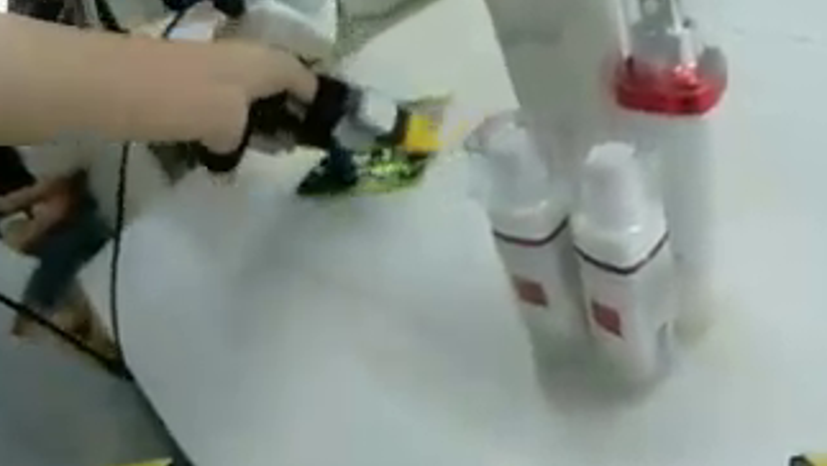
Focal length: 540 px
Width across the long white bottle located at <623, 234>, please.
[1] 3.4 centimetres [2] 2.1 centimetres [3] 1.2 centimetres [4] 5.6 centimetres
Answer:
[1]
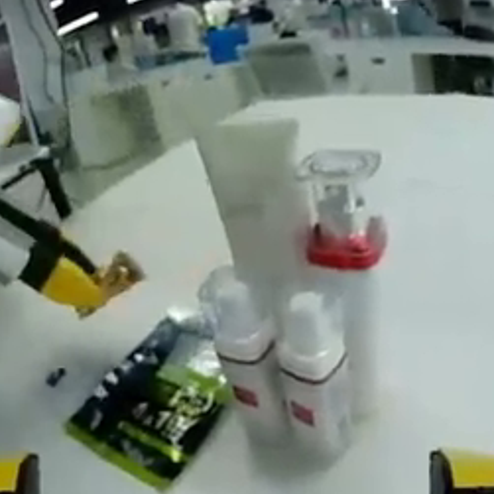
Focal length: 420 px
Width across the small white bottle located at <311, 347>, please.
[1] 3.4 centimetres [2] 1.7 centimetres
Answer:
[1]
